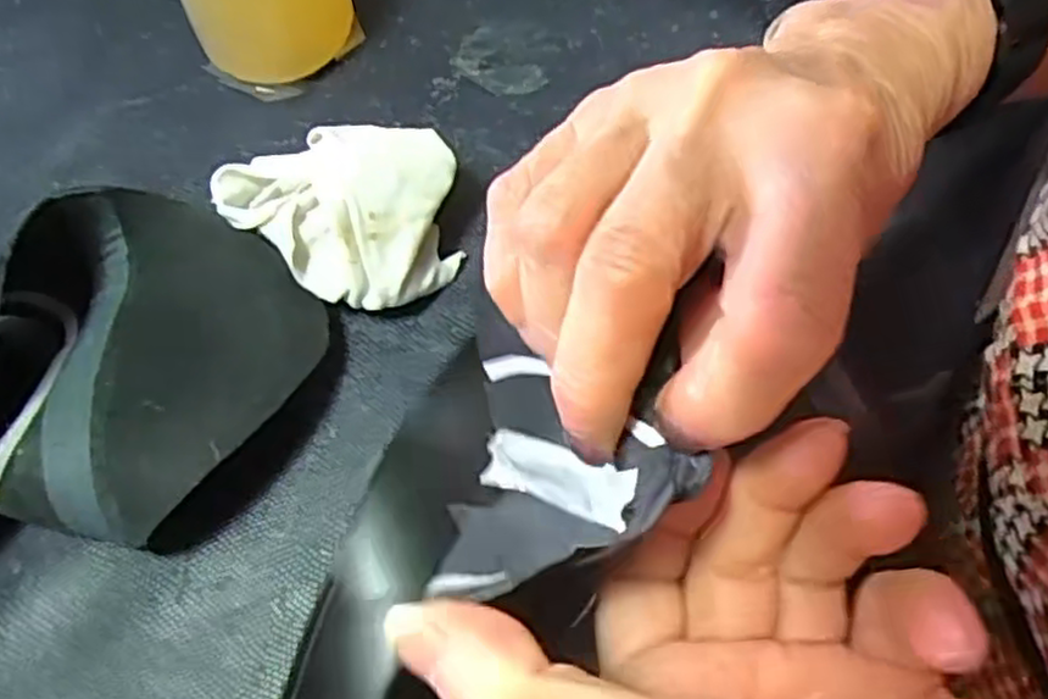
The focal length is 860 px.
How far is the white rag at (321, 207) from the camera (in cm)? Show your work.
Opposite edges: (209, 185), (453, 185)
Physical span ≈ 8.8 cm
Span in pixels = 453 − 209 = 244 px
Depth = focal length × physical span / span in pixels = 860 × 8.8 / 244 = 31.0 cm
